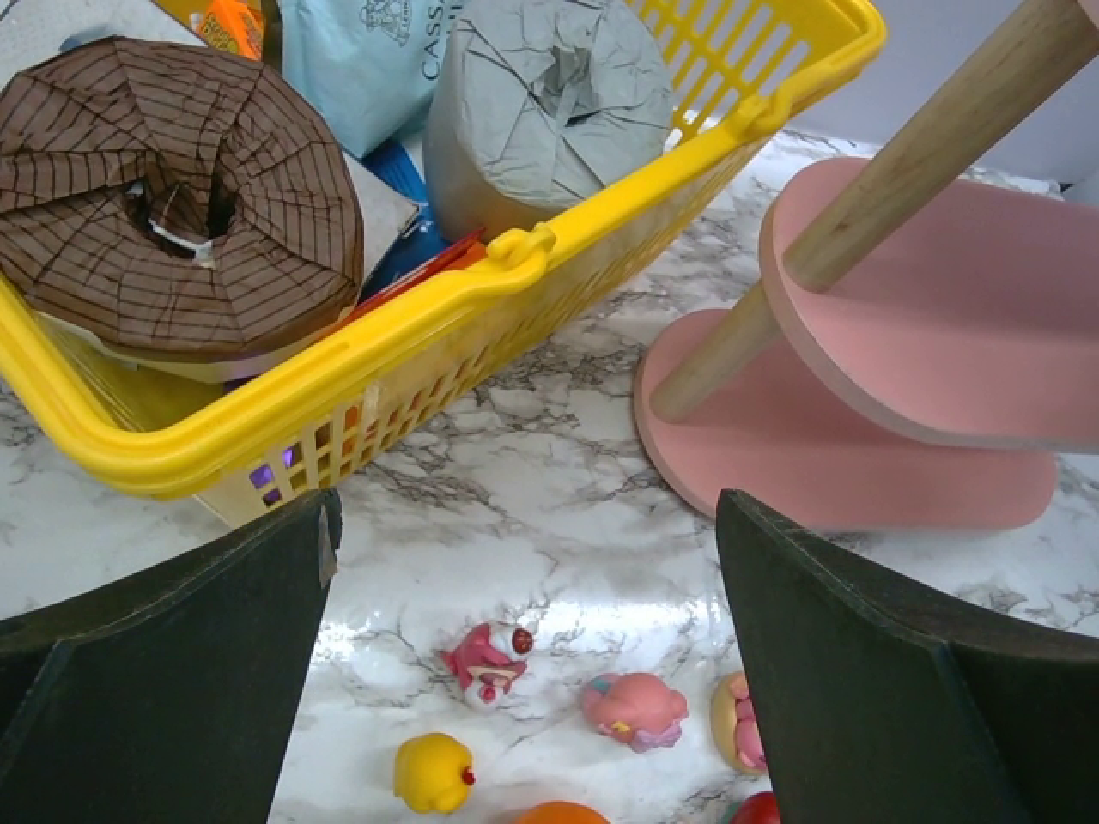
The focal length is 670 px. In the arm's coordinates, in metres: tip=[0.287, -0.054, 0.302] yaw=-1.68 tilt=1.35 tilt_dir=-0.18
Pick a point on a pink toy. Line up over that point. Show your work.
Pink toy: pixel (631, 708)
Going straight down, the gripper lands at: (402, 662)
Gap right in the picture ≈ 0.123 m
Gap up in the picture ≈ -0.026 m
Picture right, in the arm's axes = (cos(yaw), sin(yaw)) = (cos(-1.68), sin(-1.68)) = (-0.109, -0.994)
Picture up, in the arm's axes = (-sin(yaw), cos(yaw)) = (0.994, -0.109)
Move = gap right * picture right + gap up * picture up = 0.123 * (-0.109, -0.994) + (-0.026) * (0.994, -0.109) = (-0.039, -0.119) m
Goal = tip + move = (0.287, -0.054) + (-0.039, -0.119) = (0.248, -0.173) m
Distance to move = sqrt((-0.039)^2 + (-0.119)^2) = 0.125 m
Lined up before moving (within 0.02 m)? 0.125 >= 0.02, so no
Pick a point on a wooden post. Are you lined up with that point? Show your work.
Wooden post: pixel (1048, 42)
Going straight down, the gripper lands at: (402, 662)
Gap right in the picture ≈ 0.161 m
Gap up in the picture ≈ 0.157 m
Picture right, in the arm's axes = (cos(yaw), sin(yaw)) = (cos(-1.68), sin(-1.68)) = (-0.109, -0.994)
Picture up, in the arm's axes = (-sin(yaw), cos(yaw)) = (0.994, -0.109)
Move = gap right * picture right + gap up * picture up = 0.161 * (-0.109, -0.994) + 0.157 * (0.994, -0.109) = (0.139, -0.177) m
Goal = tip + move = (0.287, -0.054) + (0.139, -0.177) = (0.426, -0.231) m
Distance to move = sqrt(0.139^2 + (-0.177)^2) = 0.225 m
Lined up (within 0.02 m)? 0.225 >= 0.02, so no
